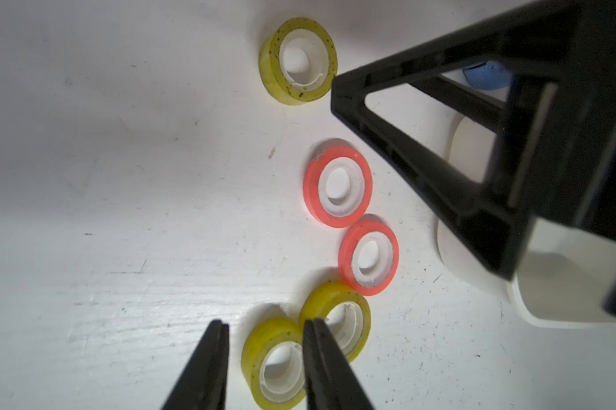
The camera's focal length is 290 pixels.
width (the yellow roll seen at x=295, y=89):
5 cm
